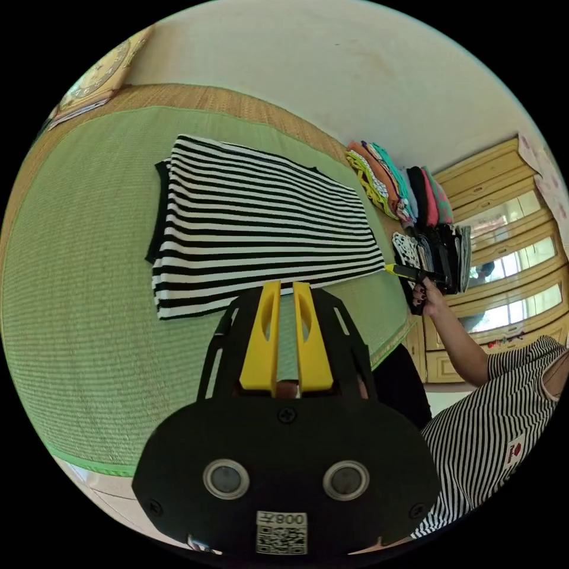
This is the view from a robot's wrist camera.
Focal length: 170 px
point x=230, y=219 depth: 22.9 cm
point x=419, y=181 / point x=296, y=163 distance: 86.4 cm
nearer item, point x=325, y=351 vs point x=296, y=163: point x=325, y=351
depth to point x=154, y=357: 14.3 cm
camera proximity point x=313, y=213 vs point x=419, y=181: point x=313, y=213
